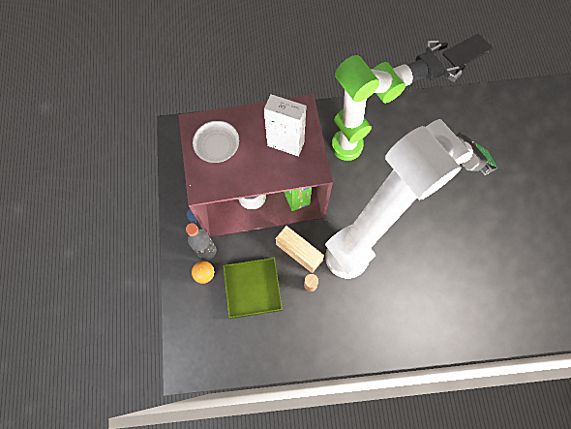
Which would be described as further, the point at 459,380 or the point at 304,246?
the point at 304,246

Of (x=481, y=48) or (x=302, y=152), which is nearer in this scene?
(x=302, y=152)

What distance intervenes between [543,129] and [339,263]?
0.833 meters

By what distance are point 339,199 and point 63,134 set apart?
1.769 meters

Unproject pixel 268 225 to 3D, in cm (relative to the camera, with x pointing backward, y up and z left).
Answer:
(-145.1, -3.3, 5.3)

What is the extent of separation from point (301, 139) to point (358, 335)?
0.591 meters

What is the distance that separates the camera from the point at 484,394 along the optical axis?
2090 millimetres

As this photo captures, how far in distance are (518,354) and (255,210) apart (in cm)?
86.5

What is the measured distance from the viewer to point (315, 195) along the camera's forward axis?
1.482 metres

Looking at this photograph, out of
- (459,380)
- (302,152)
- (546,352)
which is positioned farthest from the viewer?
(546,352)

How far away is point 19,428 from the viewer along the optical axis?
2.060 metres

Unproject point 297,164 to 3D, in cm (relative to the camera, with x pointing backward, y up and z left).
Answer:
(-120.9, 13.0, -3.1)

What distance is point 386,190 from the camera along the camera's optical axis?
39.69 inches

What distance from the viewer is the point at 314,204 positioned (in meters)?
1.472

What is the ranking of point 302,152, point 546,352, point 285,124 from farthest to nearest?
point 546,352, point 302,152, point 285,124

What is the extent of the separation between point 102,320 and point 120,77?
52.95 inches

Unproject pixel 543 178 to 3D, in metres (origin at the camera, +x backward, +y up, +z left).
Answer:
(-1.503, 0.114, -0.821)

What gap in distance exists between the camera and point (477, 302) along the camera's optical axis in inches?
54.30

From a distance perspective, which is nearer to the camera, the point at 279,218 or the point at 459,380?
the point at 459,380

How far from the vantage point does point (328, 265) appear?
55.07 inches

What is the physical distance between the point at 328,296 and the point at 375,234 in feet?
1.046

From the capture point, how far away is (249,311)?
4.507 feet

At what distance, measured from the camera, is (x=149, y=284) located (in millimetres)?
2262
